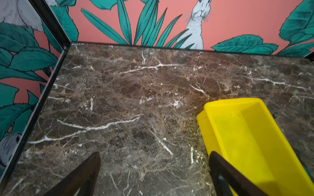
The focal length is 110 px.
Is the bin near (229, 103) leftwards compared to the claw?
No

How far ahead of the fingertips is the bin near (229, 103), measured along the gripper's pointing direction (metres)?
About 0.193 m along the axis.

